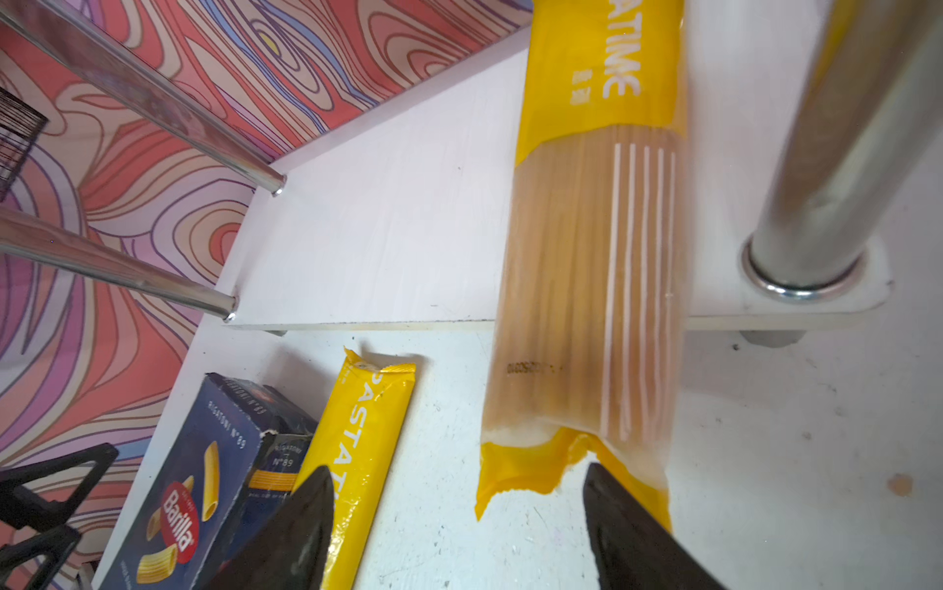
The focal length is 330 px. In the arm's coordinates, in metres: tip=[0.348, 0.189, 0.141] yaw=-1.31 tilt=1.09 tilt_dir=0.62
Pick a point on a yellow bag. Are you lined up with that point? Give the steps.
Yellow bag: pixel (587, 280)
Spot straight below the gripper: (512, 484)
Error right in the image ≈ 0.045 m
Error up in the image ≈ 0.060 m
Image right, in the arm's axes = (cos(yaw), sin(yaw)) = (cos(-1.31), sin(-1.31)) = (0.258, -0.966)
Image up, in the arm's axes = (-sin(yaw), cos(yaw)) = (0.966, 0.258)
Move = error right · image right + error up · image up = 0.045 · (0.258, -0.966) + 0.060 · (0.966, 0.258) = (0.070, -0.028) m
Target = tip + move = (0.348, 0.189) + (0.070, -0.028) = (0.418, 0.161) m
Distance to move = √(0.070² + (-0.028)²) = 0.075 m
Lined up (within 0.02 m)? 0.075 ≥ 0.02, so no
